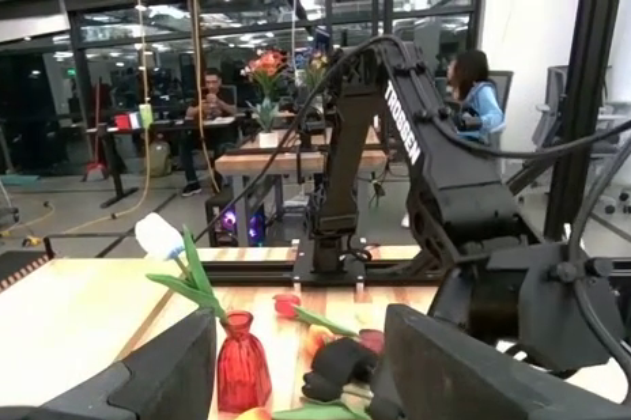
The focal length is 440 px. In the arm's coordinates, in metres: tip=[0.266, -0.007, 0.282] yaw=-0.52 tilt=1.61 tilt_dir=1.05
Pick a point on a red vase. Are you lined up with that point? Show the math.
Red vase: at (240, 367)
Where the gripper would land, going straight down: below the image
Offset right in the image ≈ -0.047 m
Offset up in the image ≈ 0.319 m
Image right, in the arm's axes = (cos(yaw), sin(yaw)) = (cos(-0.52), sin(-0.52)) = (0.868, -0.497)
Image up, in the arm's axes = (-sin(yaw), cos(yaw)) = (0.497, 0.868)
Move = offset right × image right + offset up × image up = -0.047 × (0.868, -0.497) + 0.319 × (0.497, 0.868) = (0.118, 0.300) m
Goal = tip + move = (0.266, -0.007) + (0.118, 0.300) = (0.384, 0.293) m
Distance to move = √(0.118² + 0.300²) = 0.322 m
Lined up (within 0.02 m)? 0.322 ≥ 0.02, so no
